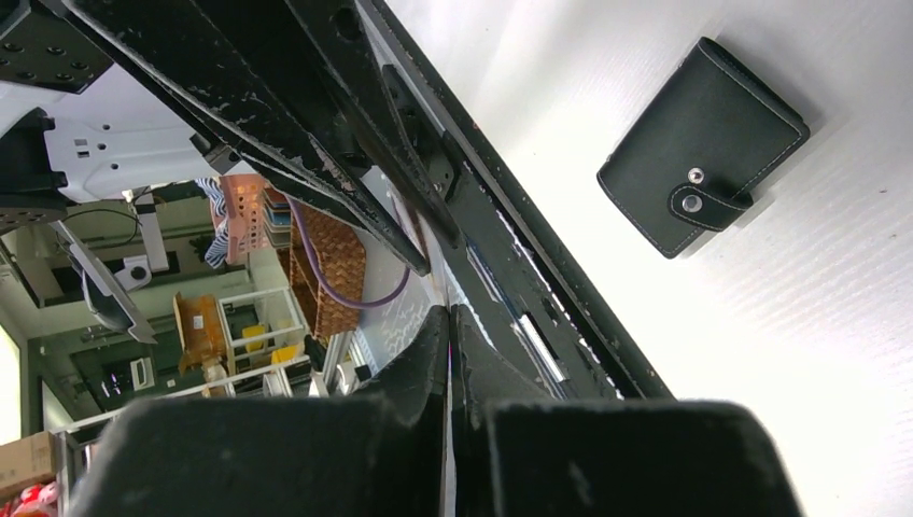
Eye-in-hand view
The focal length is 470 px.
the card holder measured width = 104 mm.
